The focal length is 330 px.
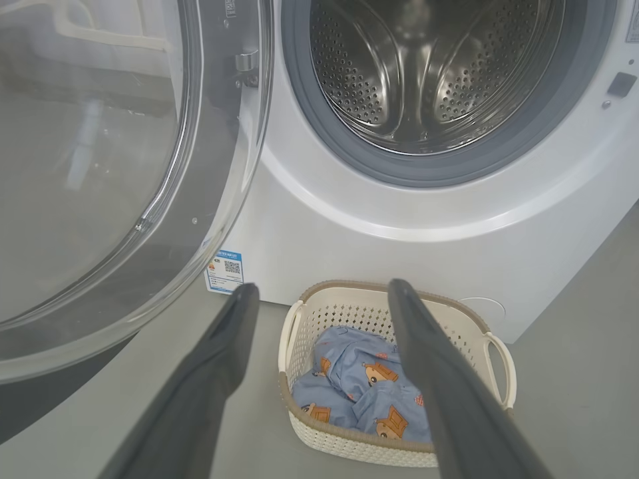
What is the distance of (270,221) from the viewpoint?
459 mm

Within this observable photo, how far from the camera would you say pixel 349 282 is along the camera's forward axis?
49.3 cm

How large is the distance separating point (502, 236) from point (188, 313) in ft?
1.655

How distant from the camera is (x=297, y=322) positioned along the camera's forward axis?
0.439 meters

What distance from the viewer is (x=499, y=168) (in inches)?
15.17

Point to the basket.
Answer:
(500, 360)

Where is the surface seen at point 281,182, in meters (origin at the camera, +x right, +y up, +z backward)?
(-0.048, 0.071, -0.417)

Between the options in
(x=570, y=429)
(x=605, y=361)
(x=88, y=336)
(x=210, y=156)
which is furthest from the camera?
(x=605, y=361)

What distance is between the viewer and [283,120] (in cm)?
38.0

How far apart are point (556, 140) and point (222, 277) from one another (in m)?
0.501

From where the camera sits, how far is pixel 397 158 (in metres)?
0.414

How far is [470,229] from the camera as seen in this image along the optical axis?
1.418ft

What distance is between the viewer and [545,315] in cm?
64.9

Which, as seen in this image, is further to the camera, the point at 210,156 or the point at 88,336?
the point at 210,156

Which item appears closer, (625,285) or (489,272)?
(489,272)

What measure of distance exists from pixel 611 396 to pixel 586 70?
53.8 cm

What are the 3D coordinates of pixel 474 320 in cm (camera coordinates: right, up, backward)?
(22.3, -11.7, -46.4)

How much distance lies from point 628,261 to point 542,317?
1.396ft
